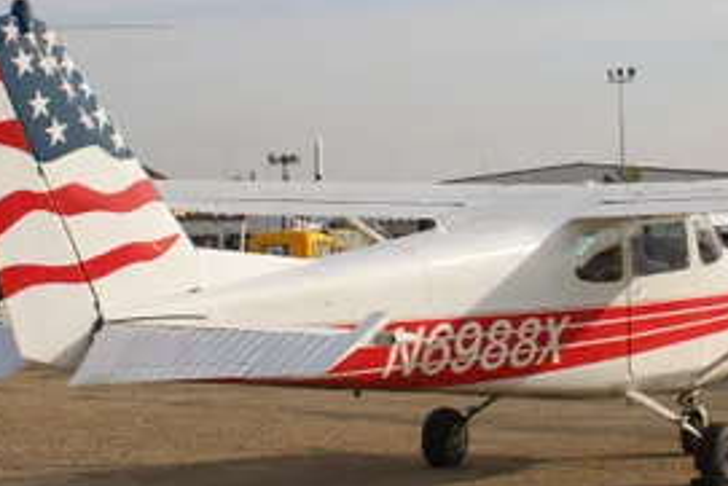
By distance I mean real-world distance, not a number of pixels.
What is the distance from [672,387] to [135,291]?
4.53m

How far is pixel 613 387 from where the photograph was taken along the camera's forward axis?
40.7 ft

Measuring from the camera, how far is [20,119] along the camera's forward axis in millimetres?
9988

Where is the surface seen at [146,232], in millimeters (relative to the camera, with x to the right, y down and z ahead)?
(-1247, -61, 10388)

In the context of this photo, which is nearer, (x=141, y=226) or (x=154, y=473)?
(x=141, y=226)

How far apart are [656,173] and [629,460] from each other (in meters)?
62.6

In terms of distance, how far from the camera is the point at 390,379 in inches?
434

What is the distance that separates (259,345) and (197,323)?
0.61 metres

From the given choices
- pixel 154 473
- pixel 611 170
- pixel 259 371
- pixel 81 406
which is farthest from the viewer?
pixel 611 170

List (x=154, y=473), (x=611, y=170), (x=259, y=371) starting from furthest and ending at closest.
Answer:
(x=611, y=170), (x=154, y=473), (x=259, y=371)

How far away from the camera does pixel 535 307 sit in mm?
11863

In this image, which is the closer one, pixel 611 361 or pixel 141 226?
pixel 141 226

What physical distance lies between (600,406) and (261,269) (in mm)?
7751

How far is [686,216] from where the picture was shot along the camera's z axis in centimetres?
1238

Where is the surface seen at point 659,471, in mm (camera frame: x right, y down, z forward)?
(2202, 1708, 13114)

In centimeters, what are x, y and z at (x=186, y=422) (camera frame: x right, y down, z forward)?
(-165, 168, 1681)

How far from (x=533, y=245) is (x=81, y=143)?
329 cm

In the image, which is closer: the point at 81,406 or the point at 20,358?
the point at 20,358

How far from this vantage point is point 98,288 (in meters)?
10.0

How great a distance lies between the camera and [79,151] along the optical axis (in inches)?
403

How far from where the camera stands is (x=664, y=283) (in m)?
12.7

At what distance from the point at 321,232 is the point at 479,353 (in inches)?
1124

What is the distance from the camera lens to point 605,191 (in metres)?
13.1
